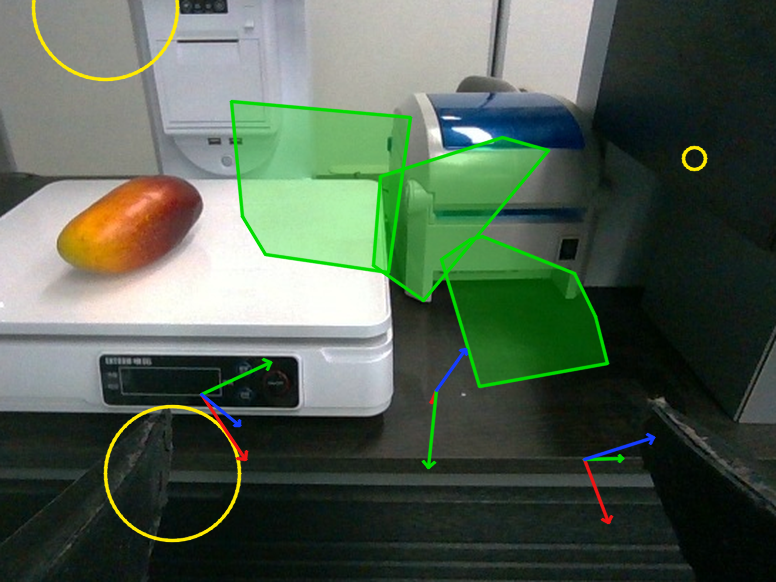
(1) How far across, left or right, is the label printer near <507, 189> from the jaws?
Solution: 5.0 in right
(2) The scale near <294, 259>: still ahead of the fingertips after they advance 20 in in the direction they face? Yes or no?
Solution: no
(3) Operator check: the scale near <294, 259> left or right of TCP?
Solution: left
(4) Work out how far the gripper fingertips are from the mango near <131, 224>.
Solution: around 13.9 in
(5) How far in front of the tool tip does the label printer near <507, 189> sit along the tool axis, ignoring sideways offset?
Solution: around 16.2 in
